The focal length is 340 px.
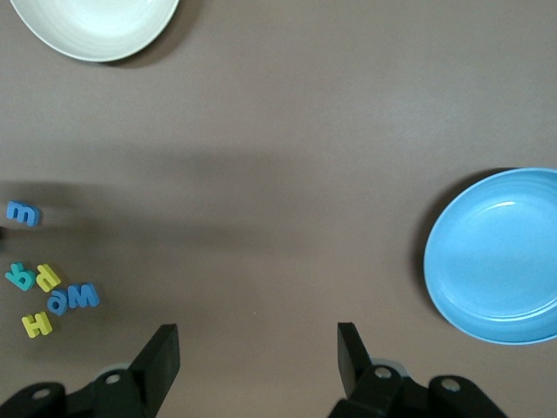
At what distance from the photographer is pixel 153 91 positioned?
0.381m

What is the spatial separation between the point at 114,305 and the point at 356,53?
0.426 meters

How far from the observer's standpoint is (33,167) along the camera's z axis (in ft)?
1.356

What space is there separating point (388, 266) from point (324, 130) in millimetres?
174

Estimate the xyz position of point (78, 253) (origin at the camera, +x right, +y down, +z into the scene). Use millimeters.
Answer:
(-260, 56, 431)

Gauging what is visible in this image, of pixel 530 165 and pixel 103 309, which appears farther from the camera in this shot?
pixel 103 309

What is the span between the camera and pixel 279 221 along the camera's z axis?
0.397m

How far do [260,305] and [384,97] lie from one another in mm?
281

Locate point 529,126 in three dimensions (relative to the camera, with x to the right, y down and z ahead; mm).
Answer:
(262, -88, 351)

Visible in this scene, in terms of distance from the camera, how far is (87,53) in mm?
364

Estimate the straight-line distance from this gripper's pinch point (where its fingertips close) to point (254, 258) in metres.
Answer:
0.246

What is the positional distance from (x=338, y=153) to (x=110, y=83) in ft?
0.899

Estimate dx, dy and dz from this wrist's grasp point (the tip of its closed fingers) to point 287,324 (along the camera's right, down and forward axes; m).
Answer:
(0.020, 0.083, 0.258)

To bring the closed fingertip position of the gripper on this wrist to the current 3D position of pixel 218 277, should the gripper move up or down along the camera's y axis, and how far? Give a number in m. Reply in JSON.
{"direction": "down", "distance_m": 0.023}

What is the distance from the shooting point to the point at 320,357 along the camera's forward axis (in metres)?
0.427

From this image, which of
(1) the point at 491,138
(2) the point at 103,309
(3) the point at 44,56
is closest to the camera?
(1) the point at 491,138

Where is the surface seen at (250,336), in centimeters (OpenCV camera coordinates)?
(-3.9, 16.2, 43.1)

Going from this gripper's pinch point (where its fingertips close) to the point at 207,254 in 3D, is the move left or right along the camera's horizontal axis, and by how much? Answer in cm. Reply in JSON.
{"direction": "left", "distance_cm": 7.9}

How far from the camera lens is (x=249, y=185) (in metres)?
0.392

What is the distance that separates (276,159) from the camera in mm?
383

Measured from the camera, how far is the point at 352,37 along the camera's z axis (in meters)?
0.351

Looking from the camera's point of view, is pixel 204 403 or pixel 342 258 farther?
pixel 204 403

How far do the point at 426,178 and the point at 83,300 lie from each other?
450mm

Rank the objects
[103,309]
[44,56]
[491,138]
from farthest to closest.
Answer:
[103,309] → [44,56] → [491,138]

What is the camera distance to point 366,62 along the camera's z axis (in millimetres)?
354

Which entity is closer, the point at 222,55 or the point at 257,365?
the point at 222,55

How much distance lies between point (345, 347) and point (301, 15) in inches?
13.36
